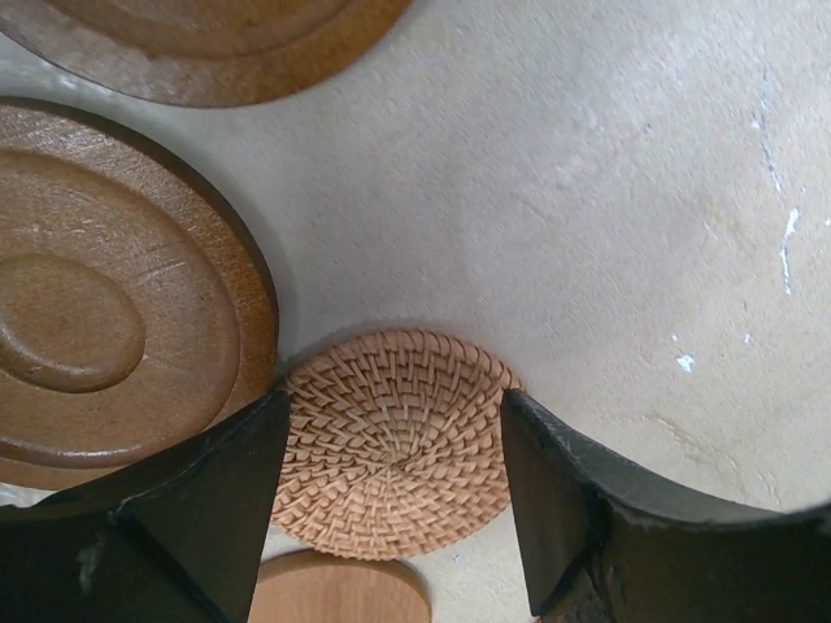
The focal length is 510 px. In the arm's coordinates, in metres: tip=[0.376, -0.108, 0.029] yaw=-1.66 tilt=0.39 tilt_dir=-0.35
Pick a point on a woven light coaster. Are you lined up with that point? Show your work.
Woven light coaster: pixel (394, 467)
Spot straight below the gripper: (392, 385)
Offset right in the image: about 0.001 m
Offset up in the image: about -0.031 m
Image right, in the arm's axes = (cos(yaw), sin(yaw)) = (cos(-1.66), sin(-1.66)) = (-0.089, -0.996)
Image up, in the arm's axes = (-sin(yaw), cos(yaw)) = (0.996, -0.089)
Move = offset right * image right + offset up * image up = 0.001 * (-0.089, -0.996) + (-0.031) * (0.996, -0.089) = (-0.031, 0.002) m
Target = tip + move = (0.376, -0.108) + (-0.031, 0.002) = (0.345, -0.106) m
Length of the move = sqrt((-0.031)^2 + 0.002^2) = 0.031 m
Lined up (within 0.02 m)? 0.031 >= 0.02, so no
